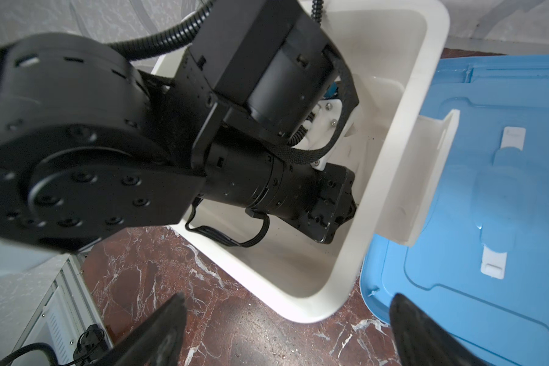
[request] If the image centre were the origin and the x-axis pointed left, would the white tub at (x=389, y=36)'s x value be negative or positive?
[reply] negative
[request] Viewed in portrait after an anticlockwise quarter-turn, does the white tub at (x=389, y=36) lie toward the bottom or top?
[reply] top
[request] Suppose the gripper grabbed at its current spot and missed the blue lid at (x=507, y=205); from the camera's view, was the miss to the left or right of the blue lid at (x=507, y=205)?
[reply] left
